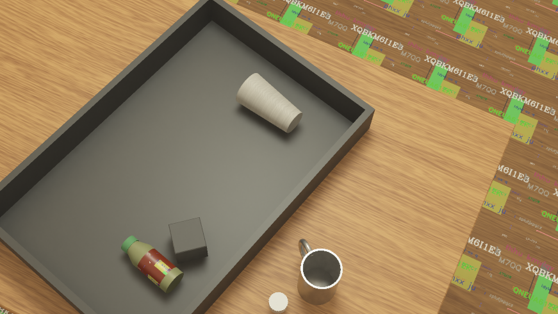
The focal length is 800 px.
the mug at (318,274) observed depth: 1.37 m
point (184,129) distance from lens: 1.49 m
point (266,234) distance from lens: 1.35 m
